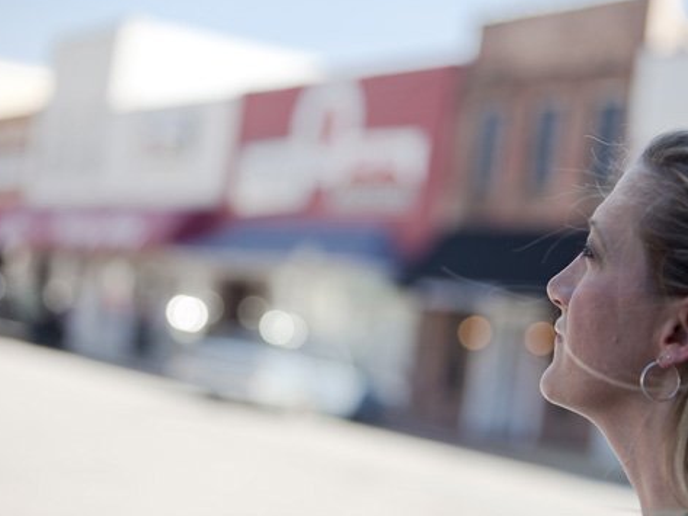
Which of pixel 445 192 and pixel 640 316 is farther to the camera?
pixel 445 192

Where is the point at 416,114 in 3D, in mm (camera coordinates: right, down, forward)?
(1500, -2968, 22909)

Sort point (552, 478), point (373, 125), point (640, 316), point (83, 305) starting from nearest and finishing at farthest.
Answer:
point (640, 316)
point (552, 478)
point (373, 125)
point (83, 305)

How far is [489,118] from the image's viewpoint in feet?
71.8

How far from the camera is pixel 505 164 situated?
21290 mm

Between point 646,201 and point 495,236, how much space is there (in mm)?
19117

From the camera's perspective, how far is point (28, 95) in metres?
46.9

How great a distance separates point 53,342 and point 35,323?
2.25 ft

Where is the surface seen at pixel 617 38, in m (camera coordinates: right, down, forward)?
(4.95, -3.97, 20.03)

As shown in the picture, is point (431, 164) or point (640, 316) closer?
point (640, 316)

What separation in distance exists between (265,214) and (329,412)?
28.4 feet

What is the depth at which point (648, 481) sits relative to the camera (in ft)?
5.04

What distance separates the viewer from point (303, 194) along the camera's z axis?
83.3 feet

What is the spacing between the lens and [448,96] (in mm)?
22412

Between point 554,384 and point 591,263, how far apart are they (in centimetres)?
19

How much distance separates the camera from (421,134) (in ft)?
74.5

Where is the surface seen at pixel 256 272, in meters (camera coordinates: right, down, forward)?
(-2.16, 0.36, 27.58)

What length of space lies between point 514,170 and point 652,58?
138 inches

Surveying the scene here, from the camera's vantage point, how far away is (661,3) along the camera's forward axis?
777 inches

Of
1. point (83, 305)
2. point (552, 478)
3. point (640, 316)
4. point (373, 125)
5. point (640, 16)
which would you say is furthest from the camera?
point (83, 305)

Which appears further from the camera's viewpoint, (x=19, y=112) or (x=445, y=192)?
(x=19, y=112)

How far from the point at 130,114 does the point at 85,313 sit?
6233 mm

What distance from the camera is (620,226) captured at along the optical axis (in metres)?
1.61
